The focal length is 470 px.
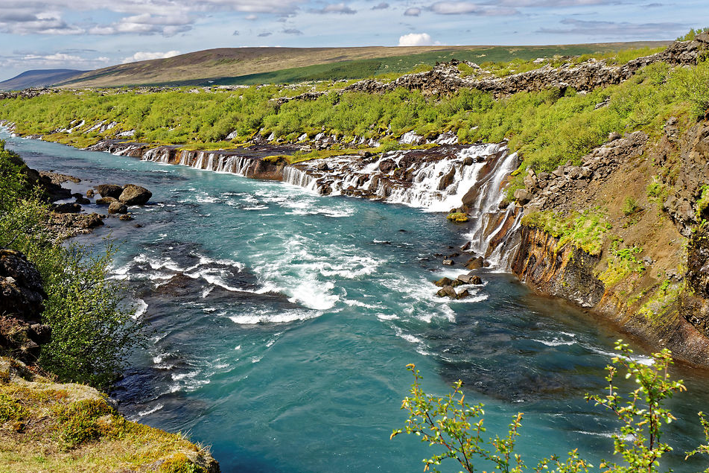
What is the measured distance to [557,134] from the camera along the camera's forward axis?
1698 inches

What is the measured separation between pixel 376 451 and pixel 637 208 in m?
22.4

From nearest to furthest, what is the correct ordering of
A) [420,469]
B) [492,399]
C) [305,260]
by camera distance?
[420,469] < [492,399] < [305,260]

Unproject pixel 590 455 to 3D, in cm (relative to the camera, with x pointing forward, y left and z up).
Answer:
(1724, -872, -807)

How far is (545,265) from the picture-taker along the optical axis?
3210 centimetres

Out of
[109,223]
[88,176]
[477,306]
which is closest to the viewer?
[477,306]

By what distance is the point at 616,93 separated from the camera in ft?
152

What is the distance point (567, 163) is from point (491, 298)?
537 inches

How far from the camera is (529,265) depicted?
3326 cm

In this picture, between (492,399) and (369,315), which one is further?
(369,315)

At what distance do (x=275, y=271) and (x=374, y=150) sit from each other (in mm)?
41849

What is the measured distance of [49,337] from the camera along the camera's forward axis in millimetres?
17567

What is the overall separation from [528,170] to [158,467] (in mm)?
36253

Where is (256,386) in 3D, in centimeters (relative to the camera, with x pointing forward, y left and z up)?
(2184, 456, -701)

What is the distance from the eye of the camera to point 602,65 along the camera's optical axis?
6594cm

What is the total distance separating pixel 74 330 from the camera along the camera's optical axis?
60.8 ft

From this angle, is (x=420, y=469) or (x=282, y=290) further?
(x=282, y=290)

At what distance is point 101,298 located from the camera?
19769 mm

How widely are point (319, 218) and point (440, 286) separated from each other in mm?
21157

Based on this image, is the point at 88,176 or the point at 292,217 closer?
the point at 292,217

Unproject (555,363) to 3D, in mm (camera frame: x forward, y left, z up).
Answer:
(23295, -10035, -6304)

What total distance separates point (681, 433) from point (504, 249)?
63.5ft

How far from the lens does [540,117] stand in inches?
2400
